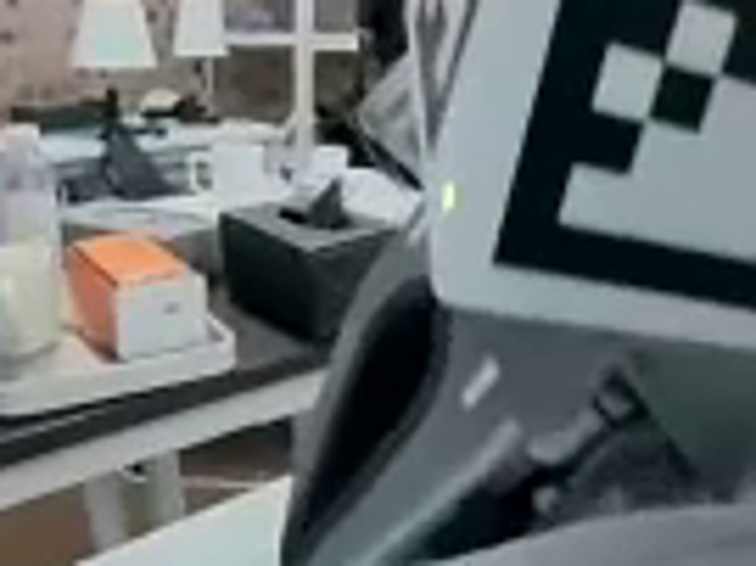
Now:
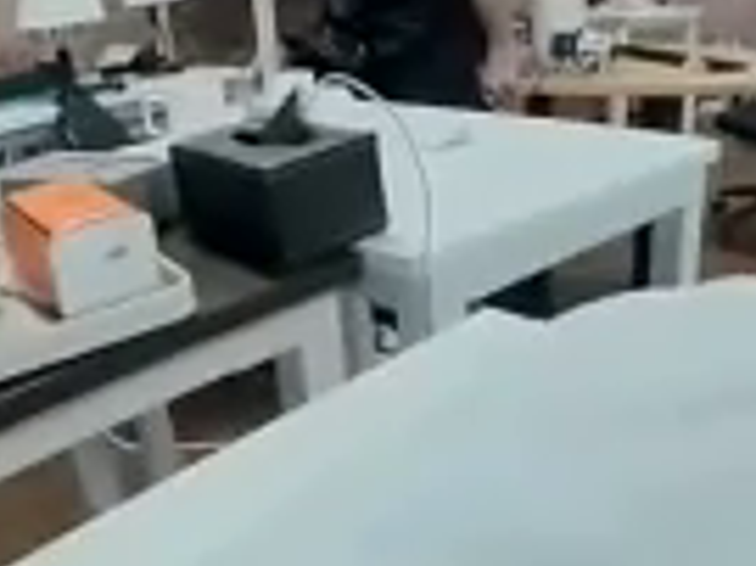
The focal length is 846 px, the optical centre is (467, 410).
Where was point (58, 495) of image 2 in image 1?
[66, 518]
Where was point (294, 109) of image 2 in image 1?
[336, 195]
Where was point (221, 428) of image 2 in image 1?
[236, 473]
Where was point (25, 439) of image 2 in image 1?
[66, 463]
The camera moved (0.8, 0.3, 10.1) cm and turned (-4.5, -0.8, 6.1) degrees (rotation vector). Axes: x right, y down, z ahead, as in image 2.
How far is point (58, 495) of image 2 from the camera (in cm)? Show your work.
In image 1: (66, 518)
Lens distortion: too large to triangulate
Depth by eye ~ 183.6 cm
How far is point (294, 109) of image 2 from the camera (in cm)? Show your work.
In image 1: (336, 195)
Lens distortion: too large to triangulate
Depth by eye ~ 77.7 cm
